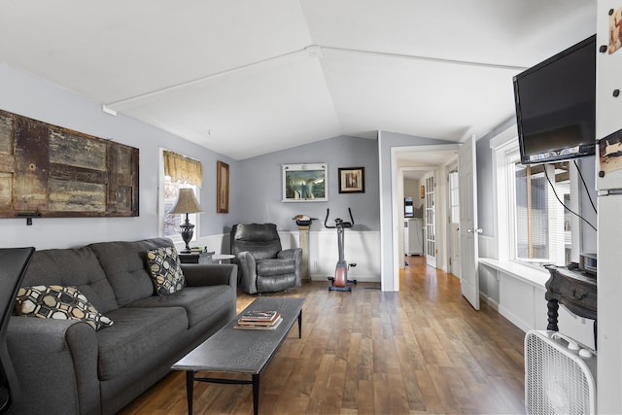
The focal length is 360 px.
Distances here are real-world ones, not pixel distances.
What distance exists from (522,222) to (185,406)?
362cm

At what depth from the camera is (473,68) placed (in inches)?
108

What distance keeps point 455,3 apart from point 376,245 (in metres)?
4.34

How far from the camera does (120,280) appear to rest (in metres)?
2.74

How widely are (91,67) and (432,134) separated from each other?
398 centimetres

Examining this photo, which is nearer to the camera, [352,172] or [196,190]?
[196,190]

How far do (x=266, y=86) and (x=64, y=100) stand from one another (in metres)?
1.69

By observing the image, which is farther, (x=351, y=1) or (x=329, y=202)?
(x=329, y=202)

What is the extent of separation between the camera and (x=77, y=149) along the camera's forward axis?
2816 mm

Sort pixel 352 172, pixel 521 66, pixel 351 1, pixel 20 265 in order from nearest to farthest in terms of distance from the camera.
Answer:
pixel 20 265, pixel 351 1, pixel 521 66, pixel 352 172

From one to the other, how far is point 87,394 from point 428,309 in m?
3.40

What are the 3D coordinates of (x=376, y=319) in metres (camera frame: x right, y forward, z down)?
(0.69, 3.75, 1.17)

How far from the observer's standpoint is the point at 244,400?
83.0 inches

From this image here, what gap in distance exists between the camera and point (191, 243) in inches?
180

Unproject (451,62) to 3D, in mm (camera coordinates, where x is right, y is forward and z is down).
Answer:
(1074, 2732, -1108)

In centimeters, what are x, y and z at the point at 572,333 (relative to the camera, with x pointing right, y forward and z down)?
(189, 258, 91)

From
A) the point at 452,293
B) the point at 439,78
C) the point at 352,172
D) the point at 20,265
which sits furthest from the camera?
the point at 352,172

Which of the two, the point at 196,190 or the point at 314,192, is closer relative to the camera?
the point at 196,190

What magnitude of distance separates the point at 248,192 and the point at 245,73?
3344mm

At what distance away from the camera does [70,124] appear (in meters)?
2.78

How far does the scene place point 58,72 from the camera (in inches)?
98.0

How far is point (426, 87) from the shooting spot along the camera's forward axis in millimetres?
3340

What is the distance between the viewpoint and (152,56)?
2527mm
